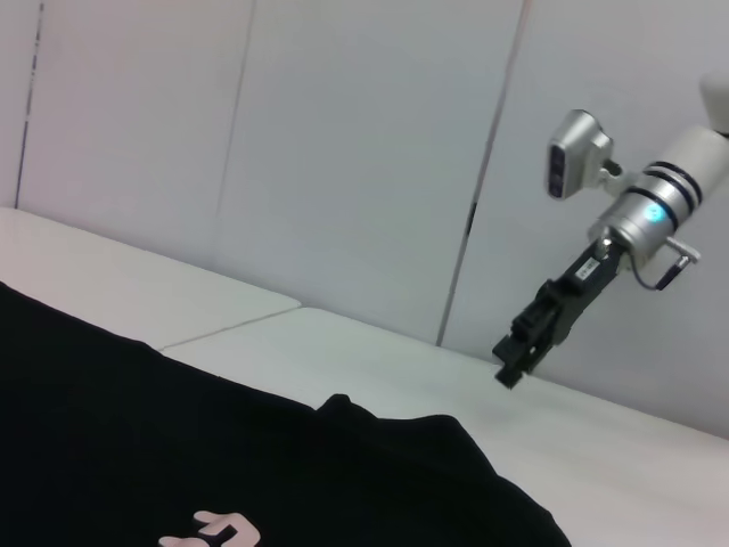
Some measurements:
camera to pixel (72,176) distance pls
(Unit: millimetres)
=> Pixel (72,176) sits about 1102 mm away.
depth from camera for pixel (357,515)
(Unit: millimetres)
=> The camera is 451 mm from pixel (357,515).
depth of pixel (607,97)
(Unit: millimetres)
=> Its depth is about 816 mm.
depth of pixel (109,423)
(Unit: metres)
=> I'd estimate 0.502 m.
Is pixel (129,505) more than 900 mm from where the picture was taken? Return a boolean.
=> False
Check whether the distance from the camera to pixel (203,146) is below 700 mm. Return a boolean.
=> False
